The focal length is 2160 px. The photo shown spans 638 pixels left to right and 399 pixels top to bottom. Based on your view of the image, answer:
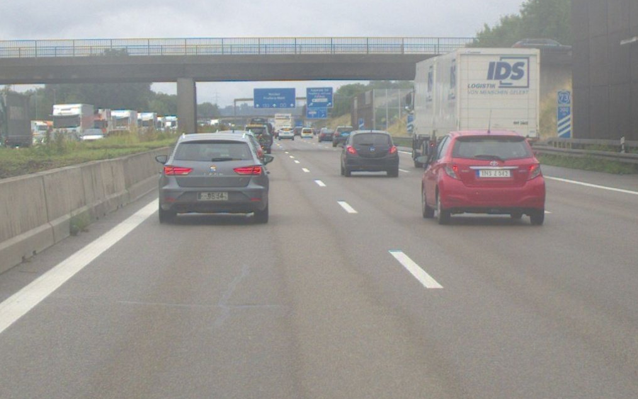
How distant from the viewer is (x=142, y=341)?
15.2m

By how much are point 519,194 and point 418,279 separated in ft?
36.3

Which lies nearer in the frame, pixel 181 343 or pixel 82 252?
pixel 181 343

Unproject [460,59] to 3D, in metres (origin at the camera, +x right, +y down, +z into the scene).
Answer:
(4.86, -4.79, 74.40)

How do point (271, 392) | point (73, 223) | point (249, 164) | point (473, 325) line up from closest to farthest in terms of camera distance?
point (271, 392), point (473, 325), point (73, 223), point (249, 164)

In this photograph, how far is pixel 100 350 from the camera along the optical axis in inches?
563

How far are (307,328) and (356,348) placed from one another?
1.55 m

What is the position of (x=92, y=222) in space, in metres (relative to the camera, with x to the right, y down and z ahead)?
(-3.15, 0.32, 29.87)

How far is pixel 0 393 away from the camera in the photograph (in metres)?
12.2

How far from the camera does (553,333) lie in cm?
1598

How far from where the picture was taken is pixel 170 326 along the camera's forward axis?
53.7 ft

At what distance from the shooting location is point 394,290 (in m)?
20.0

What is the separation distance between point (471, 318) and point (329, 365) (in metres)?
3.63

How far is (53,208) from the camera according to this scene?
1015 inches

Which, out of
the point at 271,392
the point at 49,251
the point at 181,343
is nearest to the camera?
the point at 271,392

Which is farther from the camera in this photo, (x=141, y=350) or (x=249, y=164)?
(x=249, y=164)

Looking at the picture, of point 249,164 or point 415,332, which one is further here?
point 249,164

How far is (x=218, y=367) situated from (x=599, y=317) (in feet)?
15.4

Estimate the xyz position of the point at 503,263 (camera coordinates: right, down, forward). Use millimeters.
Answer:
(2049, 708, 24091)

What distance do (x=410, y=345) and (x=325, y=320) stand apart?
1906 millimetres

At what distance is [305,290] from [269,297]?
0.94 metres

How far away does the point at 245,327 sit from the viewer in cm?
1612

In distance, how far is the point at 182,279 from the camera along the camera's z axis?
21150mm
